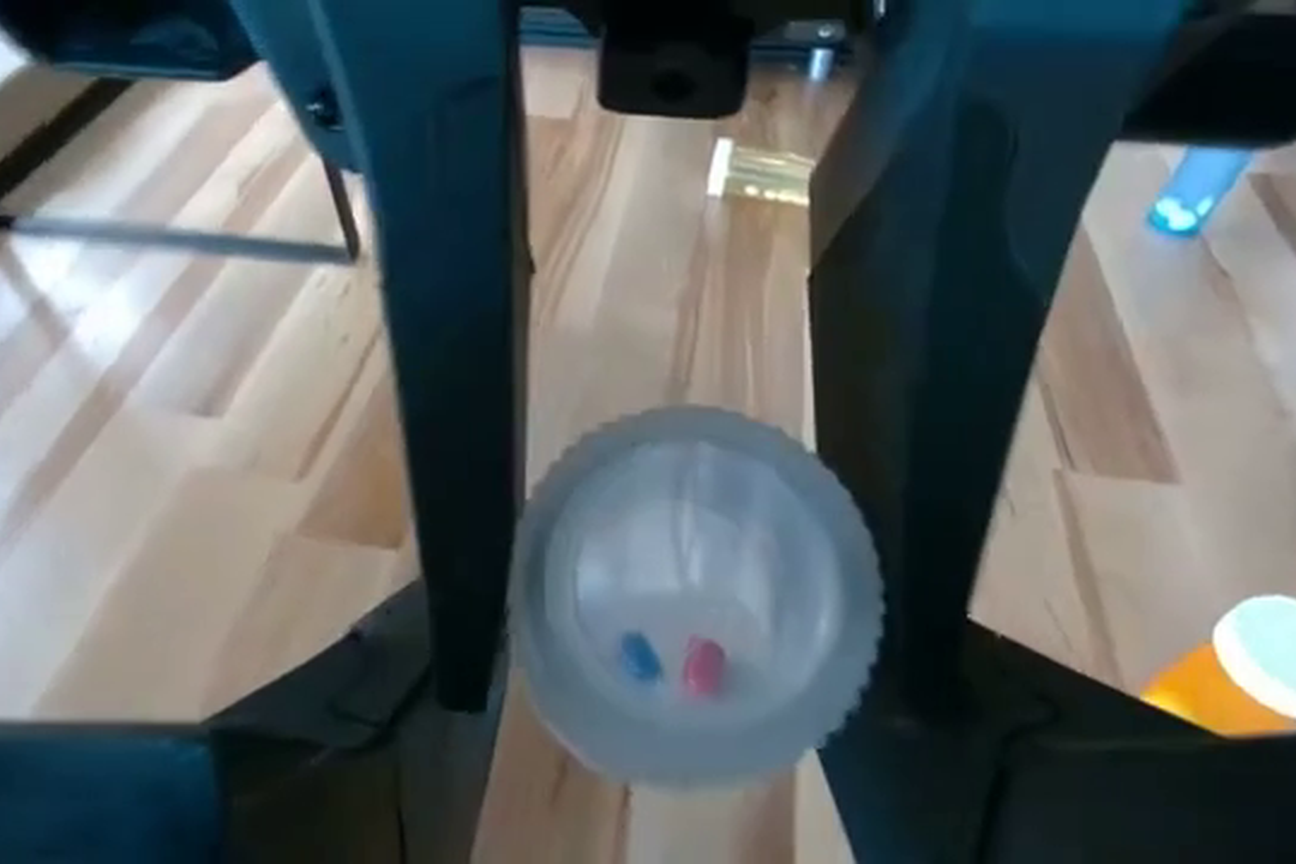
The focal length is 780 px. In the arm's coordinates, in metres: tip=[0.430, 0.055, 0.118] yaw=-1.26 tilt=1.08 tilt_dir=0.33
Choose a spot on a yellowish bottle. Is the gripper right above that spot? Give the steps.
Yellowish bottle: at (1263, 682)
Spot straight below the gripper: (644, 837)
Gap right in the image ≈ 0.135 m
Gap up in the image ≈ 0.015 m
Image right, in the arm's axes = (cos(yaw), sin(yaw)) = (cos(-1.26), sin(-1.26)) = (0.306, -0.952)
Image up, in the arm's axes = (-sin(yaw), cos(yaw)) = (0.952, 0.306)
Move = gap right × image right + gap up × image up = 0.135 × (0.306, -0.952) + 0.015 × (0.952, 0.306) = (0.056, -0.124) m
Target = tip + move = (0.430, 0.055) + (0.056, -0.124) = (0.486, -0.069) m
Distance to move = √(0.056² + (-0.124)²) = 0.136 m
Lined up (within 0.02 m)? 0.136 ≥ 0.02, so no
